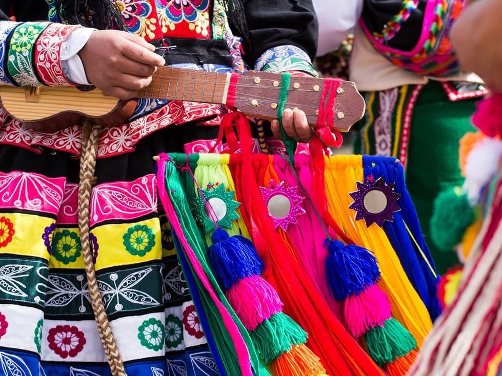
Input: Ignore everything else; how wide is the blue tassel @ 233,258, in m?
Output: 0.07 meters.
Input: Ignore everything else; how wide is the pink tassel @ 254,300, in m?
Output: 0.07 meters.
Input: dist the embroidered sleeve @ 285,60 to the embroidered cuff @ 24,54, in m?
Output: 0.42 meters.
